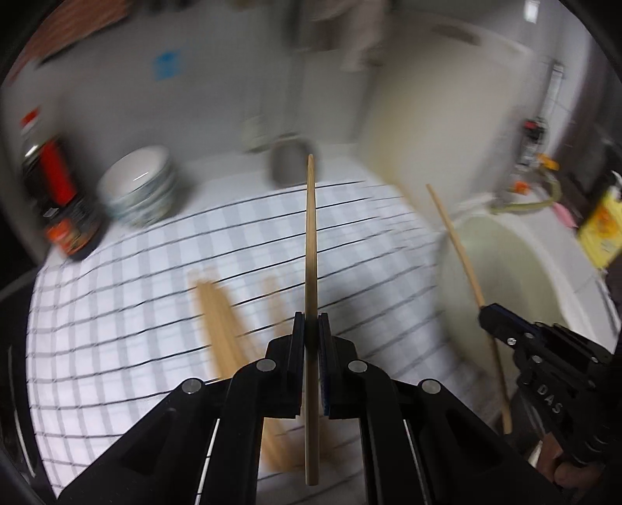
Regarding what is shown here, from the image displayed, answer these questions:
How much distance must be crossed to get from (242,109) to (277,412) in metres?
0.428

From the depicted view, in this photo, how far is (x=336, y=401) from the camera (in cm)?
6.4

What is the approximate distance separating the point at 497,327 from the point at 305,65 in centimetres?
45.3

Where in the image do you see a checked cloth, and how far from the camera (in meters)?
[117,303], 0.234 meters

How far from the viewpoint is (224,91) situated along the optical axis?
300mm

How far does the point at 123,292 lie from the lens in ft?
0.801

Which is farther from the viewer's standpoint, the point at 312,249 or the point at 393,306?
the point at 393,306

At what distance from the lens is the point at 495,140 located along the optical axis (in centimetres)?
25.2

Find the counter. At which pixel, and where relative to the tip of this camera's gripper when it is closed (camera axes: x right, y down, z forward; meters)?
(218, 187), offset (-0.171, -0.169, 0.275)

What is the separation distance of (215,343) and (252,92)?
385 mm

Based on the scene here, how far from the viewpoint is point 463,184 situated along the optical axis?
326 millimetres

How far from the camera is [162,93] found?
0.247 meters

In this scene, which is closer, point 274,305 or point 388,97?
point 274,305

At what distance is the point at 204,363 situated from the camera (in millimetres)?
220

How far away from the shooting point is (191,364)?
21.6 centimetres

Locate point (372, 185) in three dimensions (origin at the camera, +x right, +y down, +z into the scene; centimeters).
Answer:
(12.1, -14.5, 44.2)

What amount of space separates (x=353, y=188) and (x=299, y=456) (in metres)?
0.412

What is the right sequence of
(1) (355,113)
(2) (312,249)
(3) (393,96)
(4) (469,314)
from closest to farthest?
(2) (312,249), (4) (469,314), (3) (393,96), (1) (355,113)

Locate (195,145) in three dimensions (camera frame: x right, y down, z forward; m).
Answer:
(-0.204, -0.201, 0.352)

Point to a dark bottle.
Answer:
(58, 202)
